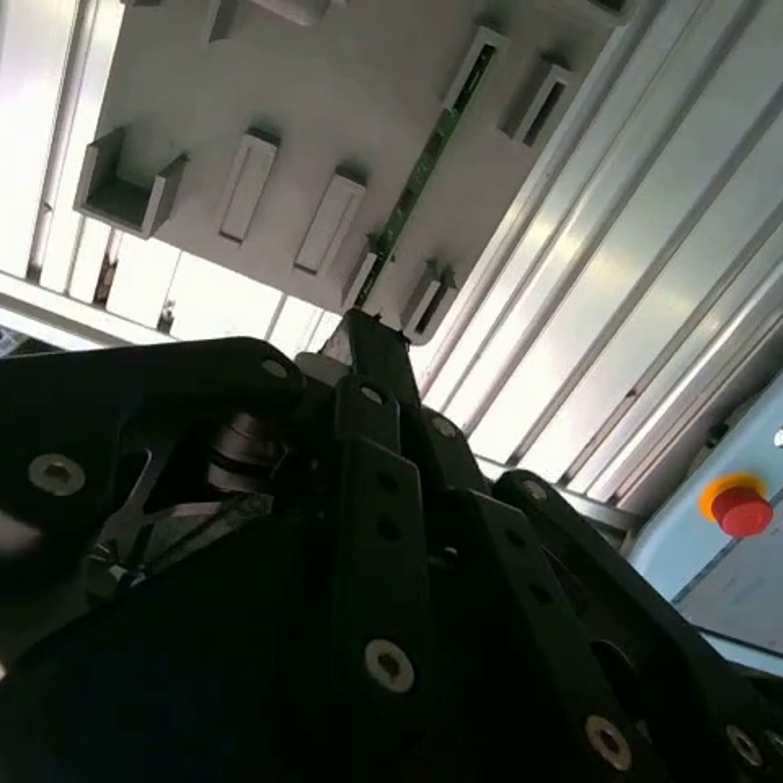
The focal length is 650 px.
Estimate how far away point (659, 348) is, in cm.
37.8
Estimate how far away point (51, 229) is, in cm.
36.0
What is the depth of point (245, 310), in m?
0.380
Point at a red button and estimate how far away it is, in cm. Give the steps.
Location: (741, 509)
Endpoints: (722, 492), (763, 533)
Apparent size = sqrt((763 - 722)^2 + (533 - 492)^2) = 58 px
Physical size: about 3.1 cm
Depth = focal length * physical size / apparent size = 650 * 3.1 / 58 = 34.7 cm
